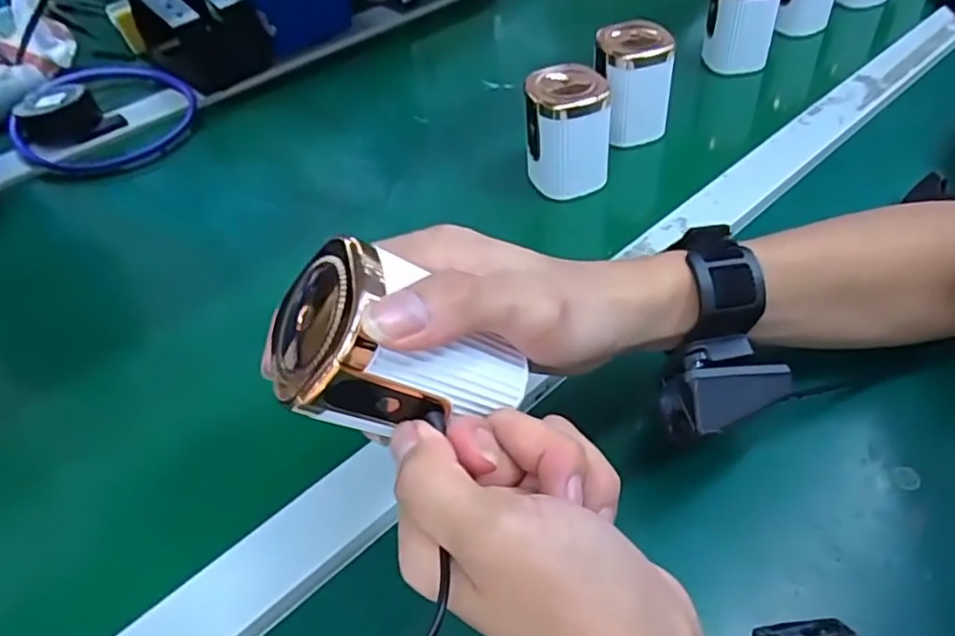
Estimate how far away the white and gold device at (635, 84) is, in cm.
49.2
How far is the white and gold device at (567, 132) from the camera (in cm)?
45.5
